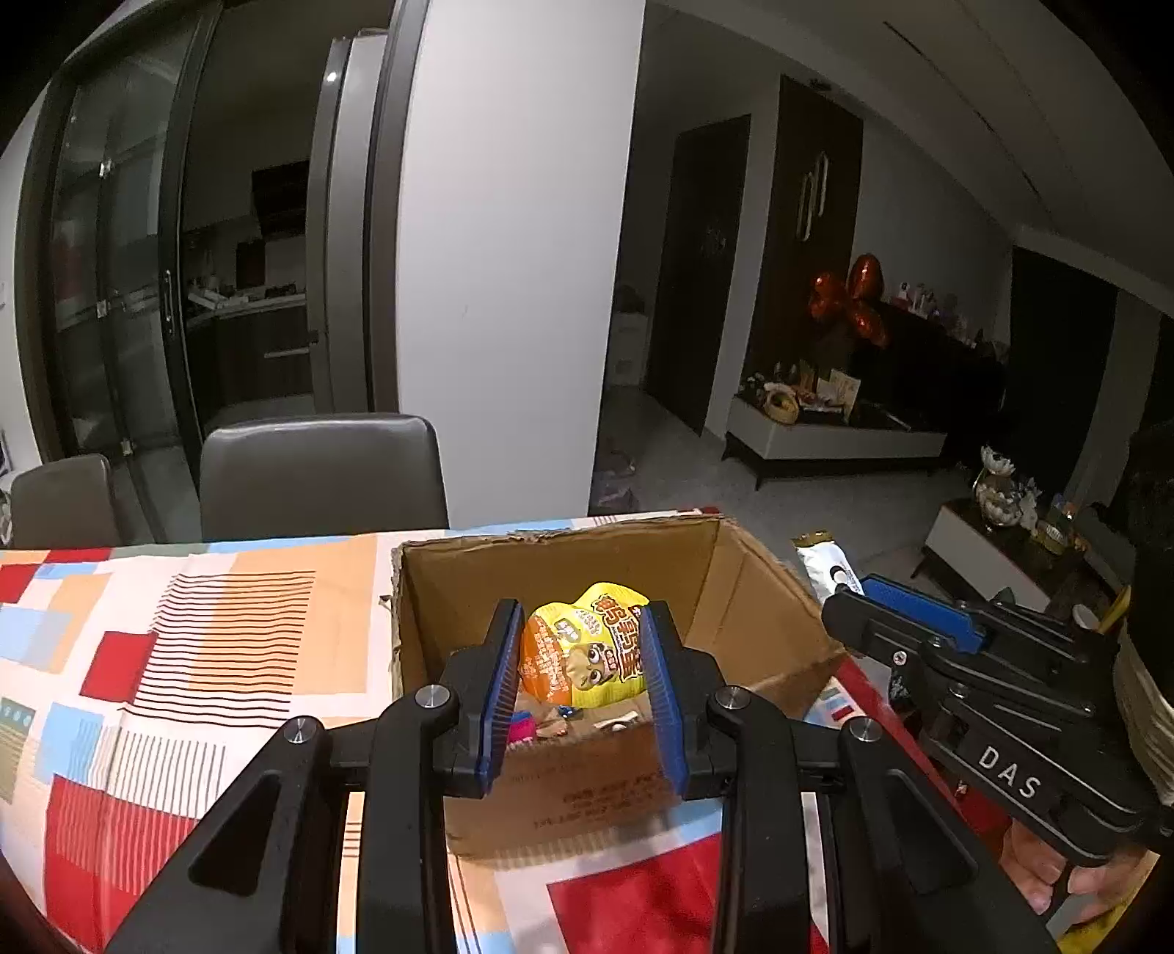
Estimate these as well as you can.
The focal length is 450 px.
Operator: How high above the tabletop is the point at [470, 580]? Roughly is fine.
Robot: 12 cm
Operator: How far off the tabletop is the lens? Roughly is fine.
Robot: 32 cm
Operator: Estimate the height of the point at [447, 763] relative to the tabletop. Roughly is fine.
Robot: 25 cm
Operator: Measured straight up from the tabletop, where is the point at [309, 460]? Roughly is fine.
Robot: 6 cm
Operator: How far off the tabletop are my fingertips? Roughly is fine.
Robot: 22 cm
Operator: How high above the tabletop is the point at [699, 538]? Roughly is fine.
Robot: 13 cm
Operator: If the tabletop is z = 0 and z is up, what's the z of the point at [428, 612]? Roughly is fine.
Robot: 10 cm
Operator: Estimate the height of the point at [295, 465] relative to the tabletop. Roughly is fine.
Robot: 5 cm
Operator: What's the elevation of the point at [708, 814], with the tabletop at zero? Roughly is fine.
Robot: 0 cm
